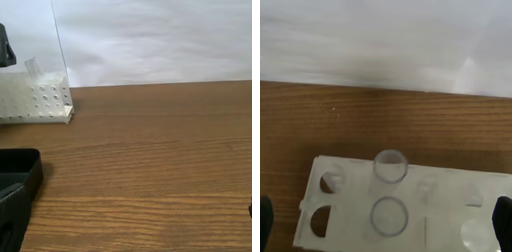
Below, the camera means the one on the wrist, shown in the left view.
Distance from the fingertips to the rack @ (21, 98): 434 millimeters.
